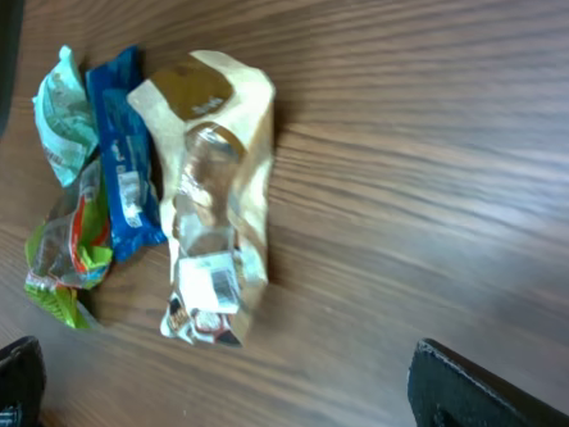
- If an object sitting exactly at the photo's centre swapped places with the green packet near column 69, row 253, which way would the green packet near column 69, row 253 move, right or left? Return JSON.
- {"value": "right"}
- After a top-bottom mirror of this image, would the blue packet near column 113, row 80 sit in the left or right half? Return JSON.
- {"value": "left"}
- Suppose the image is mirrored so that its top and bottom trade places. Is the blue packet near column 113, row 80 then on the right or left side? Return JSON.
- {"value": "left"}
